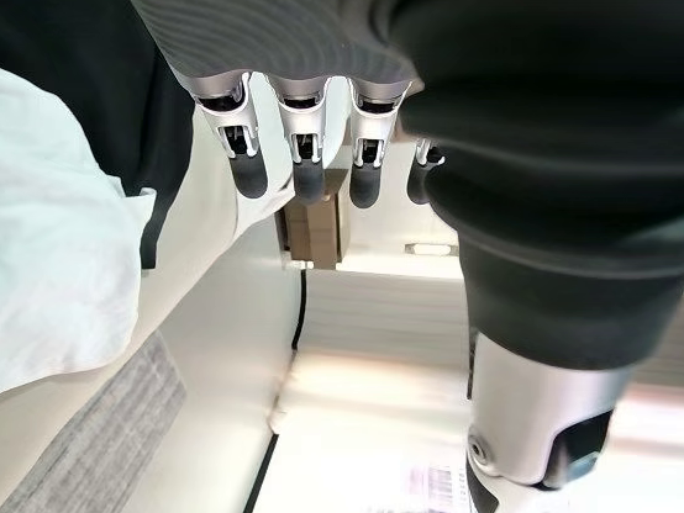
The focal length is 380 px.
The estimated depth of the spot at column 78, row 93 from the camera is 25 cm.
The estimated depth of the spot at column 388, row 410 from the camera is 224 cm.
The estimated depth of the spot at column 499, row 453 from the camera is 13 cm.
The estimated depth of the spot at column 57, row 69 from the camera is 24 cm.
